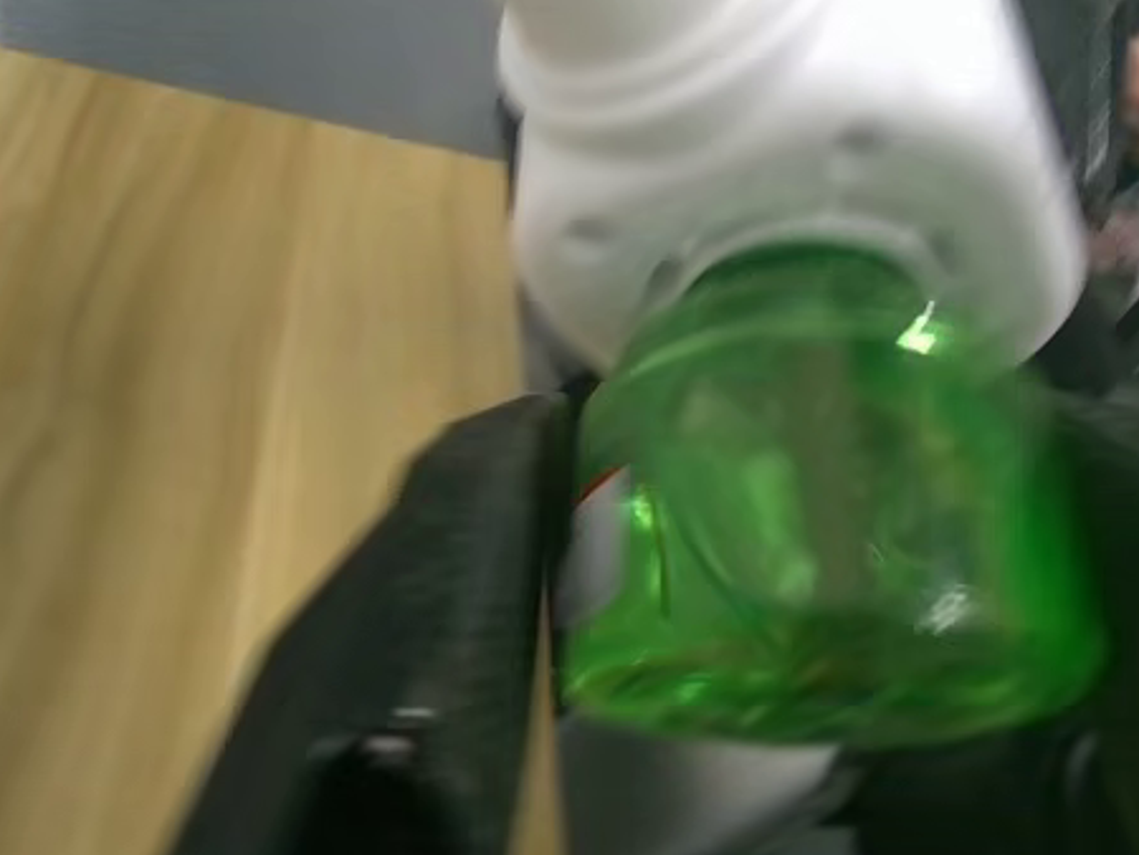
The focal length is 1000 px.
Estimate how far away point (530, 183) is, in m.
0.090
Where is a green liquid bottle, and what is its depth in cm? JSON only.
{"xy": [823, 522], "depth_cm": 7.3}
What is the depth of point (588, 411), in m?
0.086
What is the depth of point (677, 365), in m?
0.080
